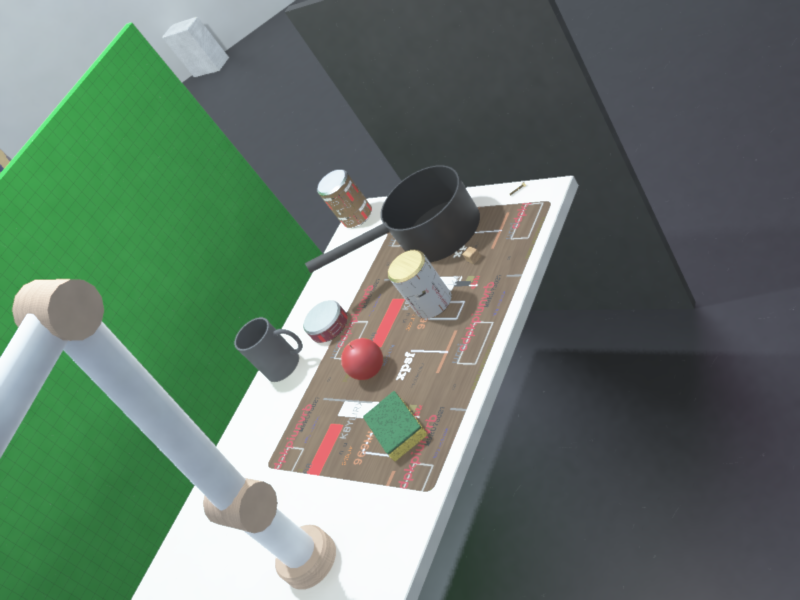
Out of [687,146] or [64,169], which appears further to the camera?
[687,146]

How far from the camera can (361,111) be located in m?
2.029

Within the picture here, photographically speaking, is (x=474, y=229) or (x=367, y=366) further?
(x=474, y=229)

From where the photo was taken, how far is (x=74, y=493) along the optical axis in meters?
1.720

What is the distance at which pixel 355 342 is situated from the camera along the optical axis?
1580 millimetres

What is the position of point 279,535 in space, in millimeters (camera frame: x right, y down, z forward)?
(-174, 341, 1310)

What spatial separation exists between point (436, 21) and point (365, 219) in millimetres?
435

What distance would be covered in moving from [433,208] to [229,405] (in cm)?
64.5

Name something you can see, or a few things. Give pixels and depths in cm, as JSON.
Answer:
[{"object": "can", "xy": [325, 321], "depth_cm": 171.8}]

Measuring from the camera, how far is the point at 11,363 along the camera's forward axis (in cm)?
101.0

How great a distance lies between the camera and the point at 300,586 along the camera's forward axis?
1.358m

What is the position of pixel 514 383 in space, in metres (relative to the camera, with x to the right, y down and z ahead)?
(0.287, 0.209, 2.266)

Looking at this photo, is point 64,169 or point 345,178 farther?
point 345,178

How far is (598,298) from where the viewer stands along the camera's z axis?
2.246m

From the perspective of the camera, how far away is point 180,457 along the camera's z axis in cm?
118.7

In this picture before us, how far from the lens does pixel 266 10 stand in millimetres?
4788

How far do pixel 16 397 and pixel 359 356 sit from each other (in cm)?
65.9

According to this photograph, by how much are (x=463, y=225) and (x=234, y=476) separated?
684 mm
